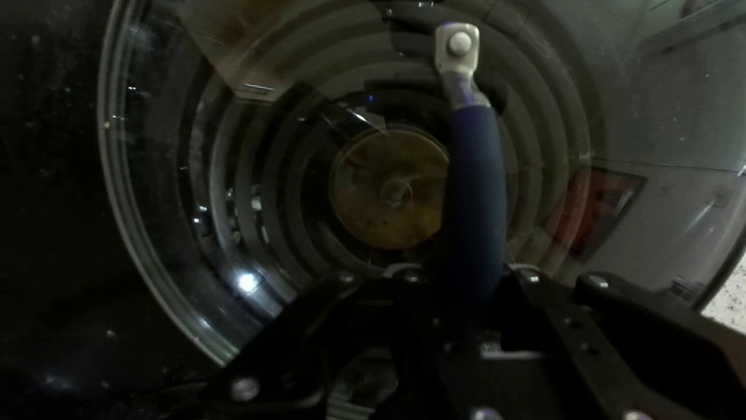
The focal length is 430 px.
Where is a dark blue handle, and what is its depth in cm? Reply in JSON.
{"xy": [475, 209], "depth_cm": 11.6}
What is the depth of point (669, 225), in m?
0.225
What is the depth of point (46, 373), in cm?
24.6
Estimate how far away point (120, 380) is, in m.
0.249
